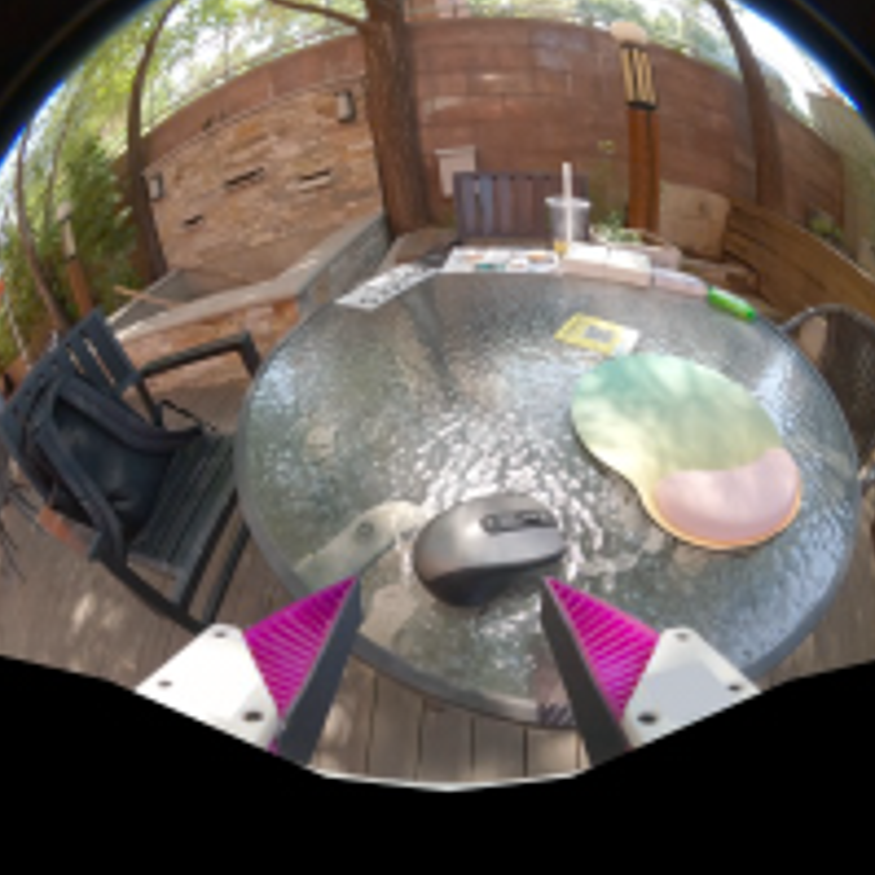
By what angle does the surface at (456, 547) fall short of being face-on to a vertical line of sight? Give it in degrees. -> 14°
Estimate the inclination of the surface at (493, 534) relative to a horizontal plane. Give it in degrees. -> 12°
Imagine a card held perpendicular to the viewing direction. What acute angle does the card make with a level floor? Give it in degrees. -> 48°
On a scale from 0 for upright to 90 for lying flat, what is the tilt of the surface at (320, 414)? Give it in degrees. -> 90°
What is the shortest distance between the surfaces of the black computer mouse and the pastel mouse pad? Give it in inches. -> 2.8 in
